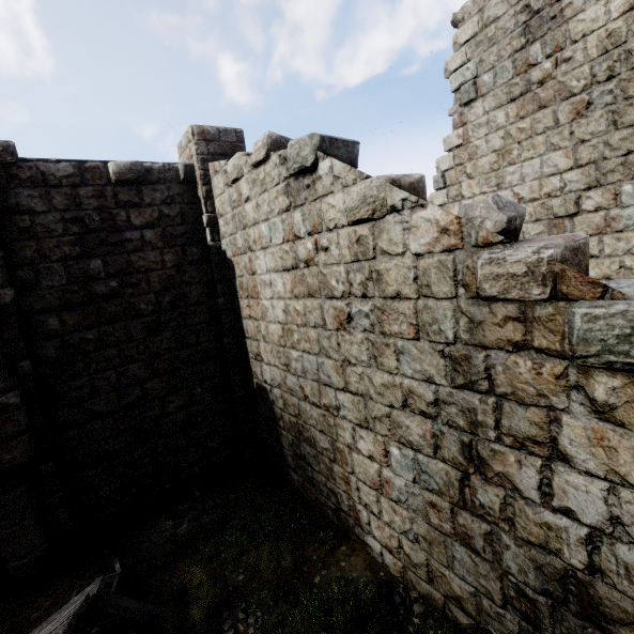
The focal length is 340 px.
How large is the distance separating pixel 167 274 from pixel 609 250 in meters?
8.89

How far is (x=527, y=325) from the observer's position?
2862 mm

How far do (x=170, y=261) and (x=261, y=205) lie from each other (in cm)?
304

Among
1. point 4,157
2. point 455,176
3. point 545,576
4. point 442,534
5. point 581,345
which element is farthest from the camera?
point 455,176

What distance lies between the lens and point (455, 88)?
7.83m

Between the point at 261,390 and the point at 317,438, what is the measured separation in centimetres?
220

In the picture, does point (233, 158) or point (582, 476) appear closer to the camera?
point (582, 476)

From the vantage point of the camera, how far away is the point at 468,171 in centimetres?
810

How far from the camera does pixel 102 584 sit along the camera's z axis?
4976 millimetres

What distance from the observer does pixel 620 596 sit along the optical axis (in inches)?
108

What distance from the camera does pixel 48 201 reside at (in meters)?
6.72

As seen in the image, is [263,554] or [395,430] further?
[263,554]

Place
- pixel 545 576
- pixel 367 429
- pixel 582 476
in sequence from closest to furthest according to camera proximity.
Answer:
pixel 582 476 < pixel 545 576 < pixel 367 429

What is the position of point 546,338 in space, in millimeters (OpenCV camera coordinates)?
(1884, 171, 2761)

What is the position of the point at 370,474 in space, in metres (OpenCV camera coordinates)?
(0.79, 2.30, 5.08)

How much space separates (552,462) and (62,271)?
8.40m

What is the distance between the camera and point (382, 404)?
456cm

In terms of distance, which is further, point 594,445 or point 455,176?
point 455,176

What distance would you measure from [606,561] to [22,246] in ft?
30.7

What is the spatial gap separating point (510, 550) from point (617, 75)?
714 centimetres

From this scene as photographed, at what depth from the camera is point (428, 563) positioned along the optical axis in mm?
4472

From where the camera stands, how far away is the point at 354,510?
225 inches

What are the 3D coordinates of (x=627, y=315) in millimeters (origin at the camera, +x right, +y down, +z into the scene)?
(2082, -10, 2245)
